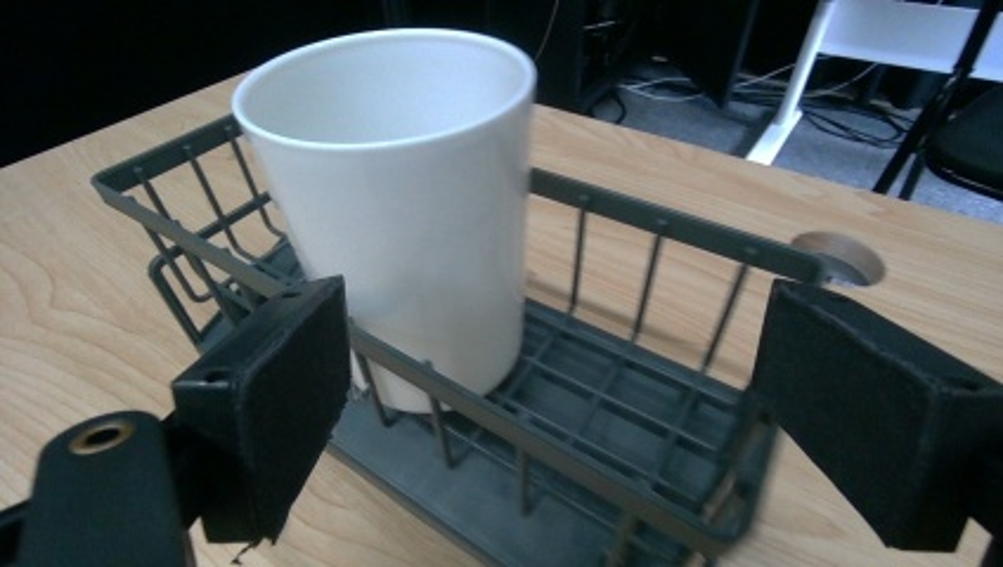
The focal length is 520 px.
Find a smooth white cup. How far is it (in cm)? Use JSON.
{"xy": [384, 114], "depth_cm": 16.6}
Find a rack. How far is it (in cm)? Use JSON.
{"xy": [597, 466], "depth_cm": 10.2}
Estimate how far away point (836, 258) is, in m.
0.31
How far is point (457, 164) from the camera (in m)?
0.11
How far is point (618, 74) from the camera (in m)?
1.84
